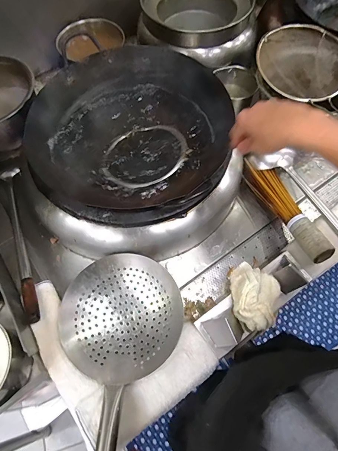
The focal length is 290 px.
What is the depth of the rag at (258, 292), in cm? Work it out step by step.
Opposite edges: (250, 265), (250, 331)
Real span across the view: about 12.7 cm
Apparent span = 331 - 265 = 66 px
Depth = focal length * real span / apparent span = 290 * 12.7 / 66 = 55.8 cm
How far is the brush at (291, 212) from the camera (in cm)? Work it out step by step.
Opposite edges: (245, 158), (325, 261)
Real span across the view: about 29.4 cm
Apparent span = sqrt((325 - 245)^2 + (261 - 158)^2) = 130 px
Depth = focal length * real span / apparent span = 290 * 29.4 / 130 = 65.6 cm
